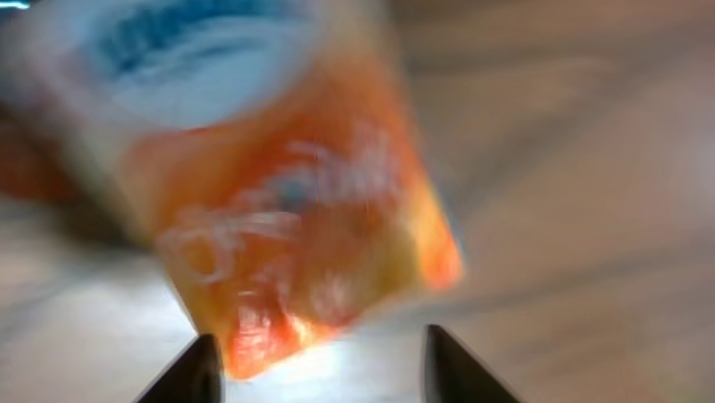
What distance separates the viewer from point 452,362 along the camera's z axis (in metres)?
0.083

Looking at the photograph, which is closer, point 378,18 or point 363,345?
point 378,18

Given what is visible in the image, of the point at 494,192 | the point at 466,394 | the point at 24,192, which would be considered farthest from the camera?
the point at 494,192

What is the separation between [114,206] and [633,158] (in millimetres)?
130

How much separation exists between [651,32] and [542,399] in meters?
0.109

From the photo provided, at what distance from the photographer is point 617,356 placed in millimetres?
168

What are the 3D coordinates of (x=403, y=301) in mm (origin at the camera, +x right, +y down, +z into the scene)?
(11, 26, 135)

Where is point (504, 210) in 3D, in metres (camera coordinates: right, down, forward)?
(0.037, 0.002, 0.135)

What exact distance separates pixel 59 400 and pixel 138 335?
2.5cm

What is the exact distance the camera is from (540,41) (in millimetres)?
121

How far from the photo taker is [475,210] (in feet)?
0.432

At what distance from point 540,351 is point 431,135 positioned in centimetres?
7.9

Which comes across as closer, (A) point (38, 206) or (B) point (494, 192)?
(A) point (38, 206)

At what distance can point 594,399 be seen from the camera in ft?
0.564

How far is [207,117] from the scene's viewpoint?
81mm

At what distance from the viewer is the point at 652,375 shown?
0.579 ft

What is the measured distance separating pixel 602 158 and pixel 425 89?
0.055 m

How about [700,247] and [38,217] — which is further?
[700,247]

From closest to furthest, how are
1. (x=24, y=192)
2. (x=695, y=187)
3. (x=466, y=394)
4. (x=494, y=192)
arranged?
(x=466, y=394) → (x=24, y=192) → (x=494, y=192) → (x=695, y=187)

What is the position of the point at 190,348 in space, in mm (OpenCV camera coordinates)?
(-29, 25, 87)

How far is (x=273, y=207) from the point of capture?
87mm

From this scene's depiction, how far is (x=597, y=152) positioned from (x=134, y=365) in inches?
4.99

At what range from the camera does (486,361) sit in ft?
0.498
